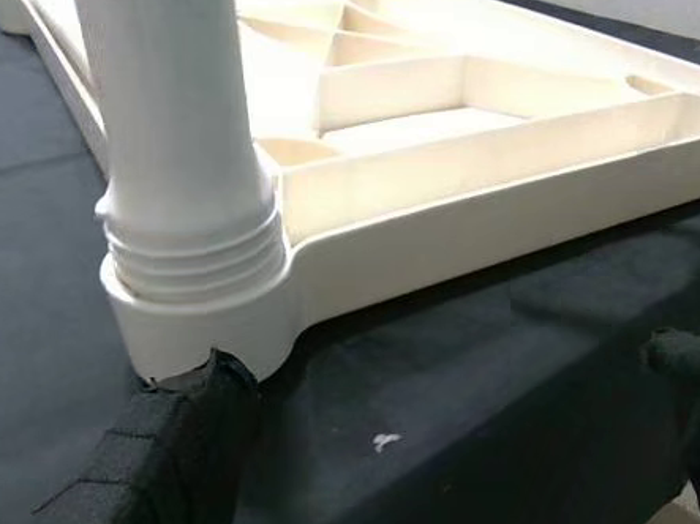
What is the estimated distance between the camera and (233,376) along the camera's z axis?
0.320 feet

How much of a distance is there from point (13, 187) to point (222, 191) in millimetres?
212

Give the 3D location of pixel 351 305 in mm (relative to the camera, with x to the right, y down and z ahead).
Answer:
(1, 16, 235)

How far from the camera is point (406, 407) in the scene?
0.673 feet

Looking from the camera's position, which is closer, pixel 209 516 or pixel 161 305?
pixel 209 516

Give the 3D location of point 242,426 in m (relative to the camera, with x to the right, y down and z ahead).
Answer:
(-0.016, 0.025, 0.098)

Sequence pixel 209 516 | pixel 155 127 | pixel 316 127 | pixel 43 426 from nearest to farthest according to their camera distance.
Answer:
pixel 209 516 < pixel 155 127 < pixel 43 426 < pixel 316 127

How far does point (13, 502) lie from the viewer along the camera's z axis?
7.07 inches

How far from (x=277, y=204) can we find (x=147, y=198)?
0.038 metres

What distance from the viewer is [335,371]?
219mm

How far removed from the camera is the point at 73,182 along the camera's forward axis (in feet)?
1.144

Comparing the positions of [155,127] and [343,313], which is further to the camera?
[343,313]

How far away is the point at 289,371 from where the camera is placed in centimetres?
21.8

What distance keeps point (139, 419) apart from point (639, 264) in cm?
24.5

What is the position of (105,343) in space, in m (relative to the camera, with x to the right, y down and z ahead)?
(-0.087, 0.029, 0.236)

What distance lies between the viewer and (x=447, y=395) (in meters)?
0.210

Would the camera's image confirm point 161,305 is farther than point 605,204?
No

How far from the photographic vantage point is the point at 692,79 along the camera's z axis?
1.247 ft

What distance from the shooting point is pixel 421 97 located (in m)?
0.396

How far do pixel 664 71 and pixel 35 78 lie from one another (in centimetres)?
43.1

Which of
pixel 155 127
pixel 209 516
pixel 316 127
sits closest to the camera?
pixel 209 516

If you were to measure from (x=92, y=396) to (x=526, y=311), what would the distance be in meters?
0.157

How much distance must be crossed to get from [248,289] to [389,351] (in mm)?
60
